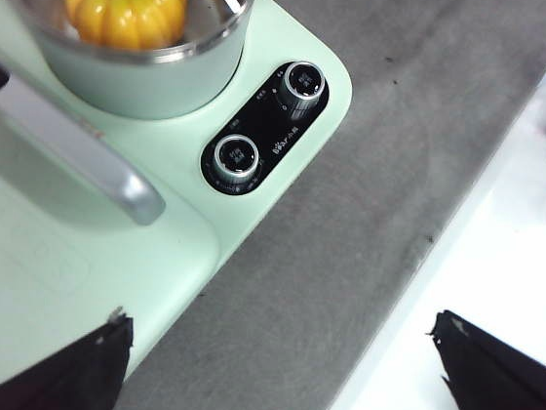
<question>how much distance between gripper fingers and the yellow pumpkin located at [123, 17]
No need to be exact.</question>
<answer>0.25 meters</answer>
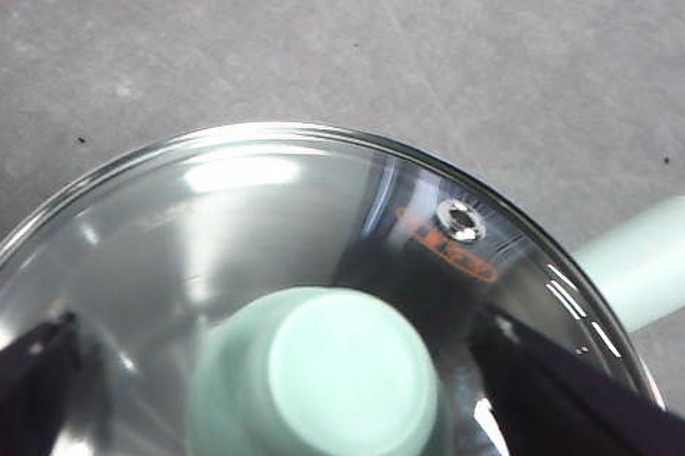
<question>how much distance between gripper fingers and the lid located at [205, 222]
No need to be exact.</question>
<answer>0.04 meters</answer>
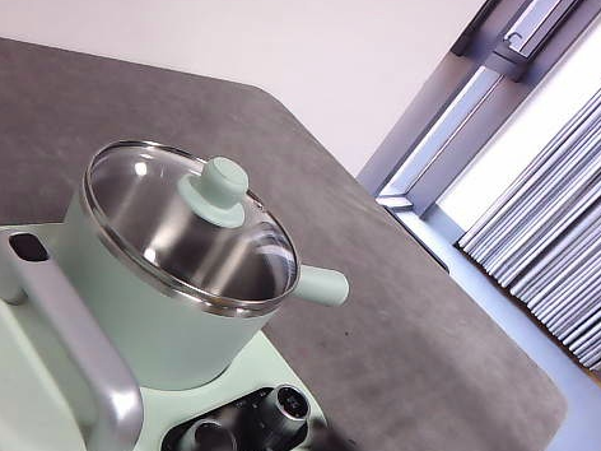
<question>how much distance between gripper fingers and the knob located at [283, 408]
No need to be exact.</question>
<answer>0.29 meters</answer>
